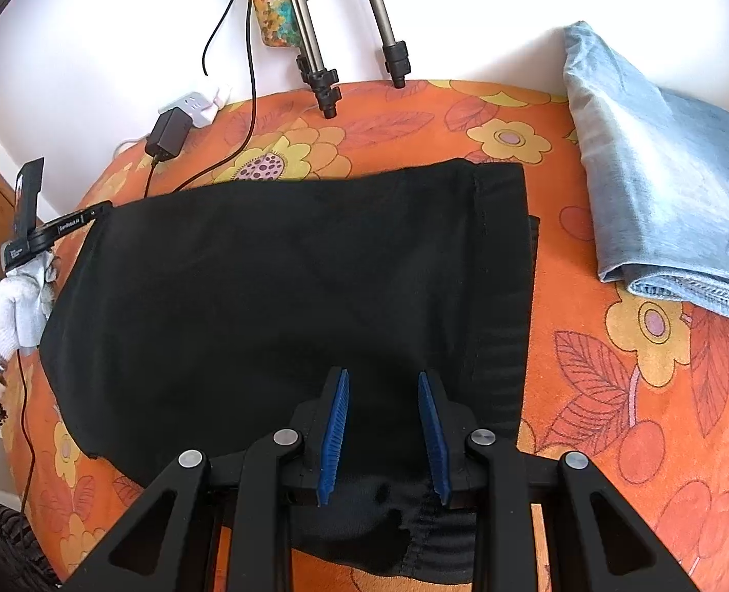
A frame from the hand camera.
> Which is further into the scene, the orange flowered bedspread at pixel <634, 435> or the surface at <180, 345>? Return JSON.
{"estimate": "surface at <180, 345>"}
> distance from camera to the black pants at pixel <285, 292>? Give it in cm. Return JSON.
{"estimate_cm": 16.7}
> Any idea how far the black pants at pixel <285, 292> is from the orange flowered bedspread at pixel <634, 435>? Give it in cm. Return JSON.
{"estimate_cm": 19.3}
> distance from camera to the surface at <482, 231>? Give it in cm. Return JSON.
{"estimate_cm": 15.3}
